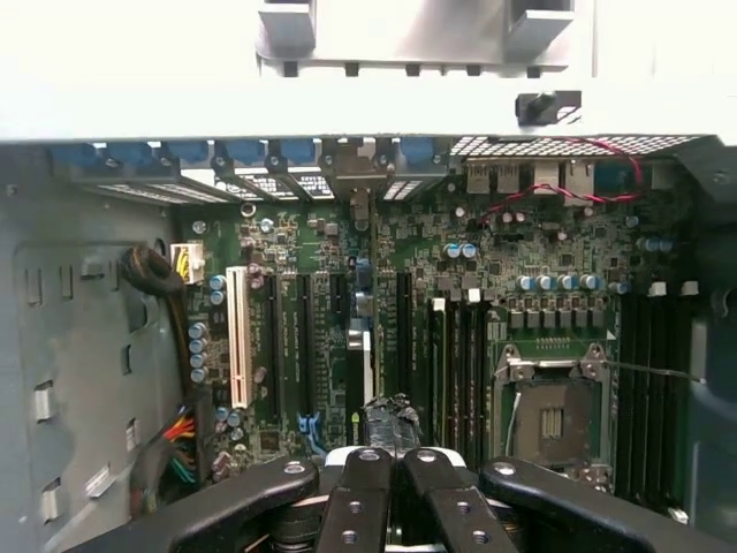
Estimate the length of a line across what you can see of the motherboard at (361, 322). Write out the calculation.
Physical size: about 27.6 cm
Edges: (188, 320), (622, 327)
Size in pixels = sqrt((622 - 188)^2 + (327 - 320)^2) = 434 px
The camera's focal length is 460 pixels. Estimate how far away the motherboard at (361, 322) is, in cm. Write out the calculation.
Distance = focal length * physical size / size in pixels = 460 * 27.6 / 434 = 29.3 cm
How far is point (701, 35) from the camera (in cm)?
29.6
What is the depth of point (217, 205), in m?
0.278
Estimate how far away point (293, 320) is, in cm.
28.5
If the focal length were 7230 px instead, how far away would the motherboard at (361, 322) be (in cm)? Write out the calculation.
Distance = focal length * physical size / size in pixels = 7230 * 27.6 / 434 = 459.8 cm
